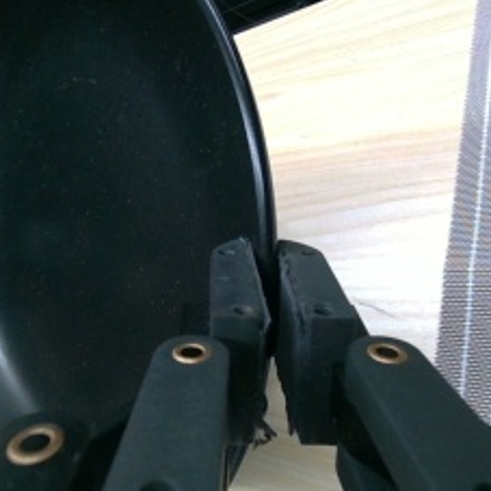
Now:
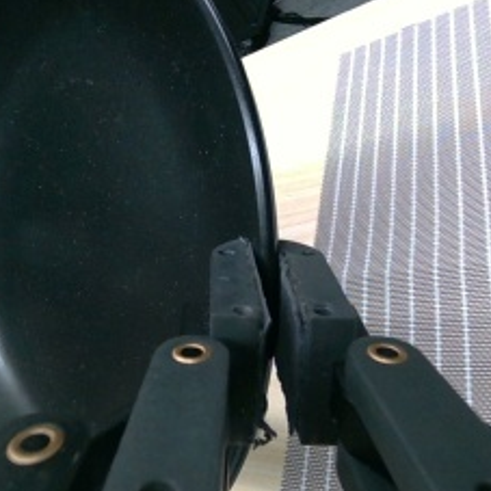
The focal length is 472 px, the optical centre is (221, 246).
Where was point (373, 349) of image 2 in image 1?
on the gripper
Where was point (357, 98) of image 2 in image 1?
out of view
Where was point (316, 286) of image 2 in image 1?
on the gripper
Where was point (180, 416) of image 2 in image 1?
on the gripper
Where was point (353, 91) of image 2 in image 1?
out of view
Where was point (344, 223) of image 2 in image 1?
out of view
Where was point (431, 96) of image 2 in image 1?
out of view
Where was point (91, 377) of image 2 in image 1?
moved
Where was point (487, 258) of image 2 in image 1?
out of view
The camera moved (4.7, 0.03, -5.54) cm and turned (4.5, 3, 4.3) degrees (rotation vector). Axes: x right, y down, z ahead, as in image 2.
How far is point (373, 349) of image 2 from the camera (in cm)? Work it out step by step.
Same point in image 1: it moves with the camera, so can't triangulate
Estimated depth: about 7.1 cm
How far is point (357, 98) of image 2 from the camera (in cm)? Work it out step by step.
Same point in image 1: out of view, so can't triangulate
Estimated depth: about 36.0 cm
